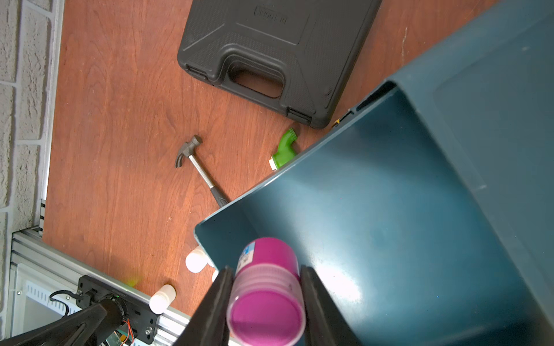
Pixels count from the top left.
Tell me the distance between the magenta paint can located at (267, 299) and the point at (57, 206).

Just about 57.8 cm.

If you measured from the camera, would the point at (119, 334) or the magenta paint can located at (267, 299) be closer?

The magenta paint can located at (267, 299) is nearer.

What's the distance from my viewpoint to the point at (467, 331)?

The point at (467, 331) sits about 15.2 cm away.

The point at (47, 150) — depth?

It's roughly 41.7 cm from the lens.

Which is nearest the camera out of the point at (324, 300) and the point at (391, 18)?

The point at (324, 300), by the look of it.

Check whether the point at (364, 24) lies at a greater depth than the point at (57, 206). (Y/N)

N

